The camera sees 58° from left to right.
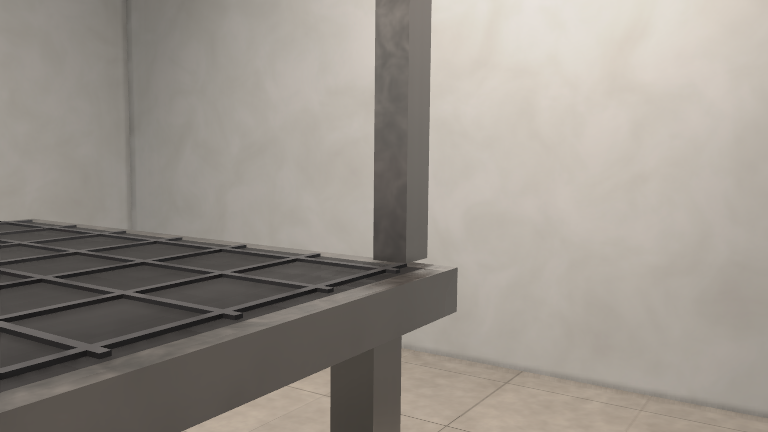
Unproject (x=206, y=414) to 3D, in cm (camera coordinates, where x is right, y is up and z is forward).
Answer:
(-21.3, -23.8, 83.6)

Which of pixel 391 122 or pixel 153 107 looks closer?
pixel 391 122

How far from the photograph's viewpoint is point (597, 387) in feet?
10.421

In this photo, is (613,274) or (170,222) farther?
(170,222)

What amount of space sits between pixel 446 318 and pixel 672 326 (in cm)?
109.6

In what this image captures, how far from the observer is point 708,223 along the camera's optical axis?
9.497ft

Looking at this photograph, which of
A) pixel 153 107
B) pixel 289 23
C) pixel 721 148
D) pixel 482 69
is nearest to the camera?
pixel 721 148

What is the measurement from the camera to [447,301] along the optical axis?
4.462 ft

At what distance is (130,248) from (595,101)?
2.222 meters

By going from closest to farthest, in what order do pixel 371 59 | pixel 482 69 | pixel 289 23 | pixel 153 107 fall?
pixel 482 69
pixel 371 59
pixel 289 23
pixel 153 107

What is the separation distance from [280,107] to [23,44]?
5.227 ft

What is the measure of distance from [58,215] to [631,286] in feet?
11.286

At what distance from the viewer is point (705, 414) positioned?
2869 mm

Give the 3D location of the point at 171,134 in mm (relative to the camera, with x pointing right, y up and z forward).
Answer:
(-1401, 537, 4598)

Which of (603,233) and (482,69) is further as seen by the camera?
(482,69)

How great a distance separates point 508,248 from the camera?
3.382m

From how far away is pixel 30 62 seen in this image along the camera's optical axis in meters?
4.201

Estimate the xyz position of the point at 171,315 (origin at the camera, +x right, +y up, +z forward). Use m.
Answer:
(-0.298, -0.140, 0.979)

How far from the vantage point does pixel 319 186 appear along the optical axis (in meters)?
3.972

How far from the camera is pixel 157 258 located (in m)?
1.408

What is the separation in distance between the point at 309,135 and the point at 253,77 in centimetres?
54.7

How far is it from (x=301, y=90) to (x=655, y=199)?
2019 millimetres

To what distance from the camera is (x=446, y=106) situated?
3.500 m
